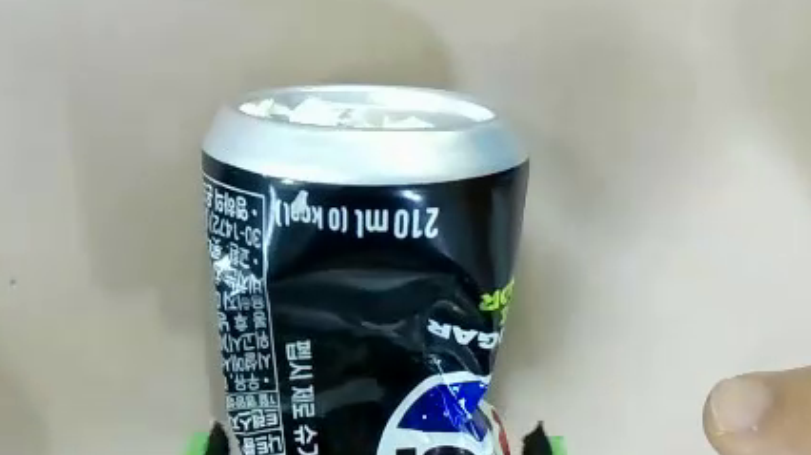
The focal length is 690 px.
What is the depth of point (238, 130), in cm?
10.1
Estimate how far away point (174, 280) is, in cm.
14.4
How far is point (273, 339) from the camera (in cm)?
10.7
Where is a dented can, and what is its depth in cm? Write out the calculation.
Position in the image: (360, 379)
Endpoints: (221, 372), (492, 372)
Apparent size = 492 - 221 = 271 px
Real size ≈ 4.5 cm
Depth = focal length × real size / apparent size = 690 × 4.5 / 271 = 11.5 cm
